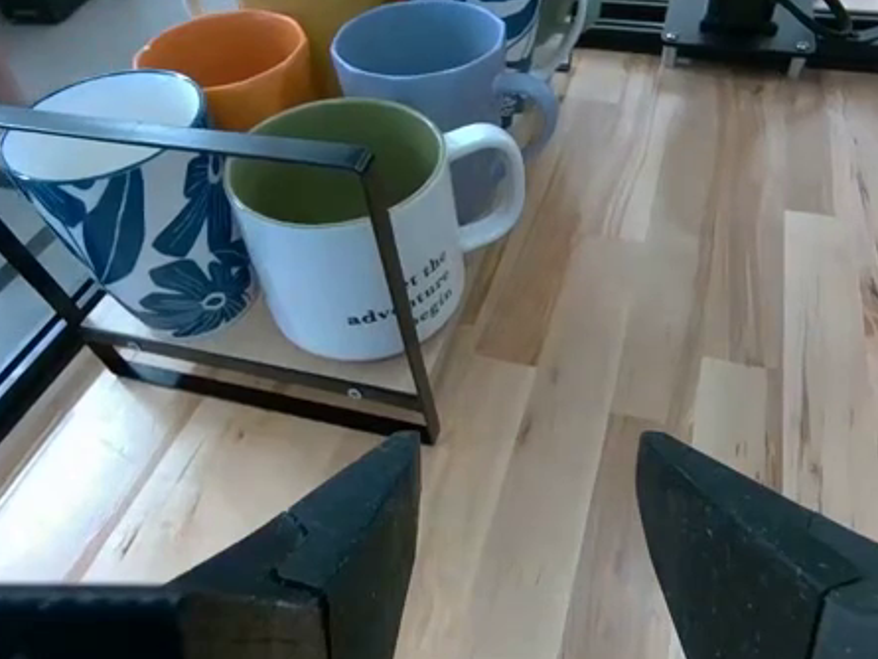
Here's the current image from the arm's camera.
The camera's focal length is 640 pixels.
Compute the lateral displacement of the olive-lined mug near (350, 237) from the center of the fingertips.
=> left 6.0cm
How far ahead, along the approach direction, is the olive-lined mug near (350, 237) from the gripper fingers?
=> 14.7cm
